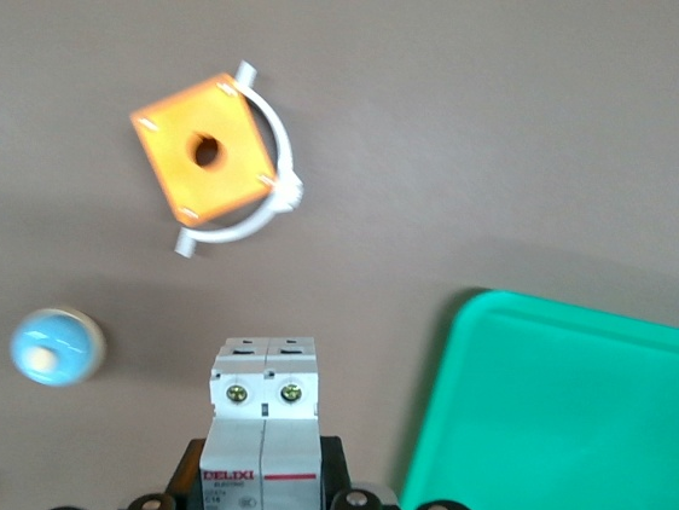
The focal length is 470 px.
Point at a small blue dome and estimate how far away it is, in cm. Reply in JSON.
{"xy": [54, 347], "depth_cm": 35.8}
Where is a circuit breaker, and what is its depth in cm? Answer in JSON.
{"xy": [263, 453], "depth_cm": 14.1}
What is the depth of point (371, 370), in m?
0.410
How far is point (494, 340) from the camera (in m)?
0.406
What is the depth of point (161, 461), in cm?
42.2
